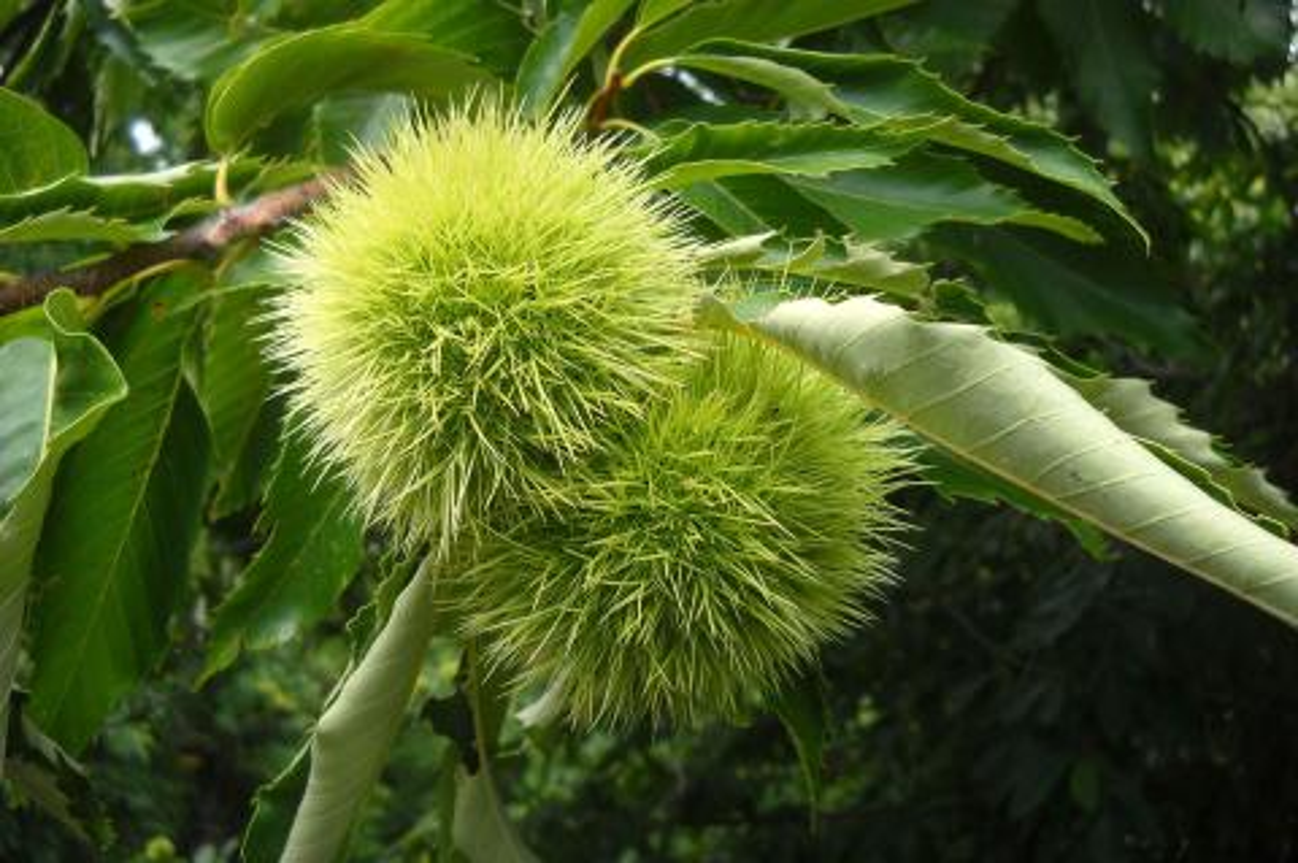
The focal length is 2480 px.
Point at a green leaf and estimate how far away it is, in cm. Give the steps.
Pixel: (123, 526)
Endpoints: (68, 748), (182, 271)
Size in pixels = √((182 − 68)² + (748 − 271)²) = 490 px
Real size ≈ 10.2 cm
Distance = focal length × real size / size in pixels = 2480 × 10.2 / 490 = 51.6 cm
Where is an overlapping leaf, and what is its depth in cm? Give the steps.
Pixel: (909, 101)
Endpoints: (671, 58), (1142, 231)
Size in pixels = √((1142 − 671)² + (231 − 58)²) = 502 px
Real size ≈ 9.4 cm
Distance = focal length × real size / size in pixels = 2480 × 9.4 / 502 = 46.4 cm
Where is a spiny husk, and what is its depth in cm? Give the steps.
Pixel: (696, 547)
Endpoints: (512, 672), (880, 423)
Size in pixels = √((880 − 512)² + (672 − 423)²) = 444 px
Real size ≈ 7.4 cm
Distance = focal length × real size / size in pixels = 2480 × 7.4 / 444 = 41.3 cm
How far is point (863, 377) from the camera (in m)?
0.385
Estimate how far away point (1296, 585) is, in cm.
34.6
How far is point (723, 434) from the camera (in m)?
0.408
